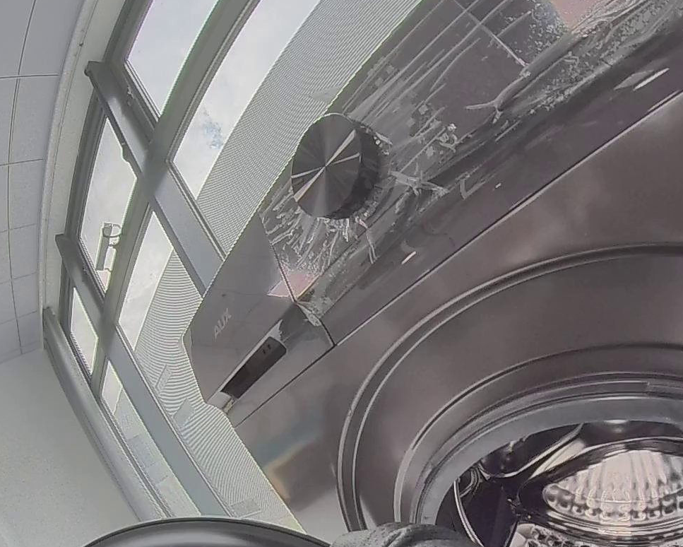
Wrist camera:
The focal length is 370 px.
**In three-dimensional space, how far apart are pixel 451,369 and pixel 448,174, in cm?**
11.4

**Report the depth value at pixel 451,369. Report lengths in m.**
0.214

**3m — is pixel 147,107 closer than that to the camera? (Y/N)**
Y.

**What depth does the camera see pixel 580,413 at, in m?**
0.161

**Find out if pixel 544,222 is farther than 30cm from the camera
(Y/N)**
N.

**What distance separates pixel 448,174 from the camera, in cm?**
18.2

